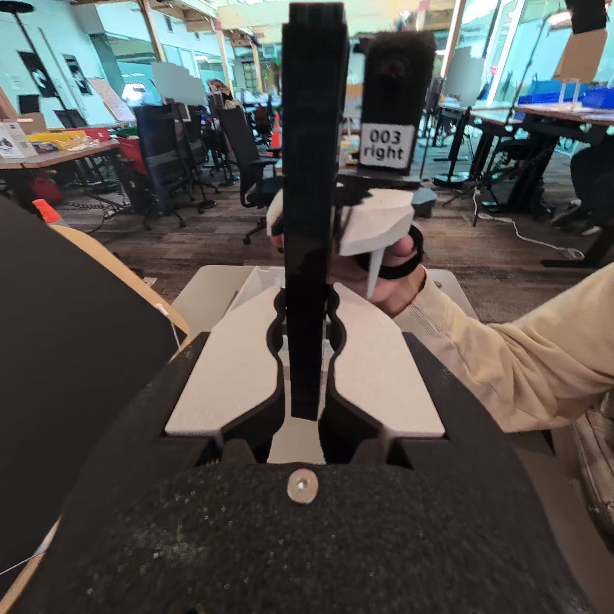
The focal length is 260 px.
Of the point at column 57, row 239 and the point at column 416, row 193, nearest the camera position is the point at column 416, row 193.
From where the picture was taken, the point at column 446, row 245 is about two hundred twenty-one centimetres away.
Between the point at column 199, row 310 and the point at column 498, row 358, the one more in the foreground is the point at column 498, row 358.
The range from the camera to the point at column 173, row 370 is eight centimetres.
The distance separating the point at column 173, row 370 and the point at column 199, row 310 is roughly sixty-three centimetres.
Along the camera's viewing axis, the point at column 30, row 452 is twenty-three centimetres out.
